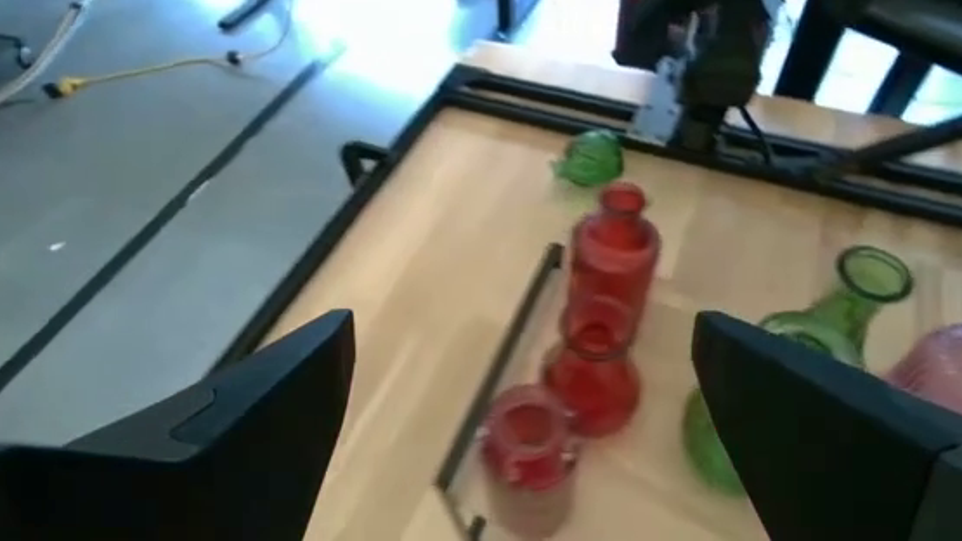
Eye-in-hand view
Which way, right or left, should you tell someone standing in front of the camera and facing it to turn so the pink vase at (959, 368) is straight ahead?
Options: left | right
Answer: left
Would choosing the red vase at (616, 238) be an error if the request was for whichever of the red vase at (616, 238) and the pink vase at (959, 368) is further right in the image?
Options: no | yes
Answer: yes
If the aim is to nudge the green vase at (829, 326) so it ends up further from the red vase at (616, 238), should the gripper contact the green vase at (829, 326) on its right or left side from the camera's perspective?
Options: right | left
Answer: left
